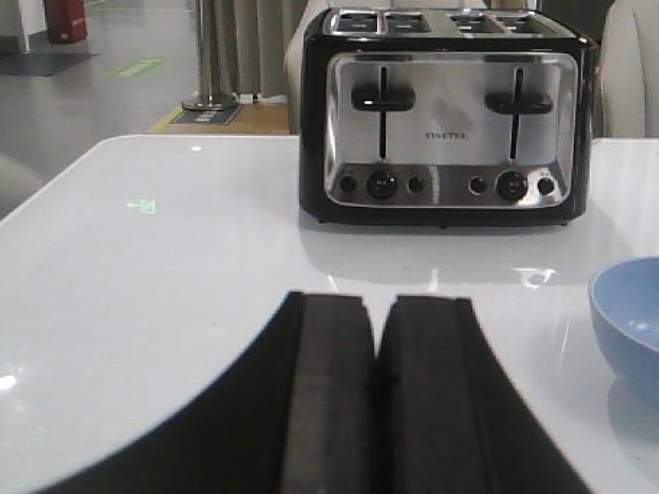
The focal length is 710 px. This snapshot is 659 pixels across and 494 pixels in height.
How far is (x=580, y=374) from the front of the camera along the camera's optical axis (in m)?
0.45

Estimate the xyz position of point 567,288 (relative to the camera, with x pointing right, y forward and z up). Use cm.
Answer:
(18.5, 54.7, -3.2)

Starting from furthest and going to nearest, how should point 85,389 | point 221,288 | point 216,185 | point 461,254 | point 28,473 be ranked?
point 216,185
point 461,254
point 221,288
point 85,389
point 28,473

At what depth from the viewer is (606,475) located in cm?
36.9

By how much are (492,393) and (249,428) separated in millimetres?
30

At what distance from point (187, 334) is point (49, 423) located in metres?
0.11

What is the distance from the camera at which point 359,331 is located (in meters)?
0.11

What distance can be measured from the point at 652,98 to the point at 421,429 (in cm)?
136.8

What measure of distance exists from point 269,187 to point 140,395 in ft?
1.18

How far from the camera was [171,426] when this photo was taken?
8.1 cm

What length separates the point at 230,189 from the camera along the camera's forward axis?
757 mm

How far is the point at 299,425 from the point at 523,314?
454 millimetres

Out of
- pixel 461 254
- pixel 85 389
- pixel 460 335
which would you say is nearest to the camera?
pixel 460 335

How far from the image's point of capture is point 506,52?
574 millimetres

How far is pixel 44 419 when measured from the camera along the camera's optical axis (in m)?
0.42

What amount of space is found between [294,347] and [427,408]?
2.2 cm

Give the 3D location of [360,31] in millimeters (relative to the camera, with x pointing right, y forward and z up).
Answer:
(28, 632, 197)

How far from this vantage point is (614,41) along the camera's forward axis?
124.1 cm

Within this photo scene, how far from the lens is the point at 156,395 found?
442 mm

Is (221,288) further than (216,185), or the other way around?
(216,185)

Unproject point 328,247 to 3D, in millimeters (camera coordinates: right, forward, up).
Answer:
(-1, 623, -1)

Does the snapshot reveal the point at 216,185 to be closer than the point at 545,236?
No

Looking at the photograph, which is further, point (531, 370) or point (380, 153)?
point (380, 153)
